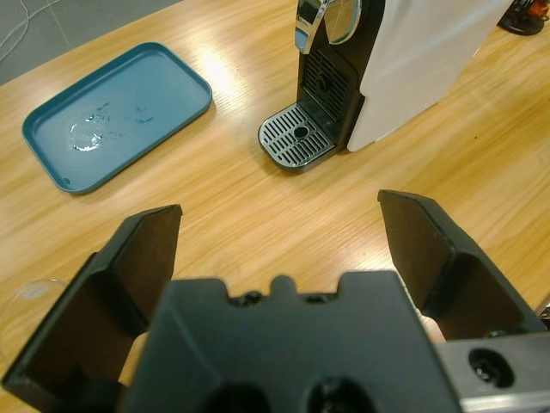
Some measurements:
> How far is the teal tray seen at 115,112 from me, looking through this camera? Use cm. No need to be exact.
~36 cm.
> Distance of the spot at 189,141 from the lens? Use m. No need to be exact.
~0.35 m.
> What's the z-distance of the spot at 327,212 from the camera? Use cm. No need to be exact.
~31 cm.
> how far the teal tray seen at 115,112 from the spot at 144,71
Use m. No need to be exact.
~0.08 m.
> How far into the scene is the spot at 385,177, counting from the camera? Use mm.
~330 mm.
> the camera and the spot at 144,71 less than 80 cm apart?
Yes.
